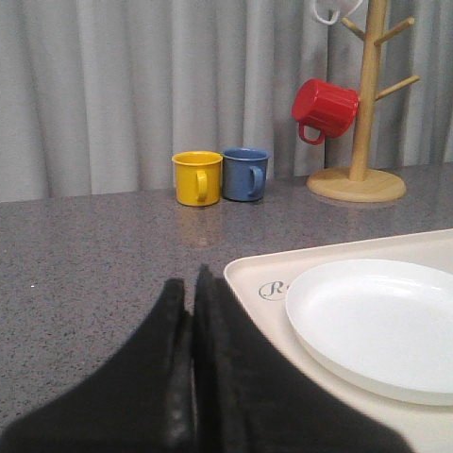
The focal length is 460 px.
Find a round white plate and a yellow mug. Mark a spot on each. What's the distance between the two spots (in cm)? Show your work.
Round white plate: at (408, 330), depth ≈ 39.3 cm
Yellow mug: at (198, 167), depth ≈ 66.5 cm
Difference across the image ≈ 23.8 cm
Depth difference = 66.5 - 39.3 = 27.2 cm
Total distance = sqrt(difference across the image^2 + depth difference^2) = sqrt(23.8^2 + 27.2^2) = 36.1 cm
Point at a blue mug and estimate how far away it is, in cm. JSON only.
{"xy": [244, 164], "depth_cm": 68.6}
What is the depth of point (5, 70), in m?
0.663
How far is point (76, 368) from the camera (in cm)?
36.2
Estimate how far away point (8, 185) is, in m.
0.719
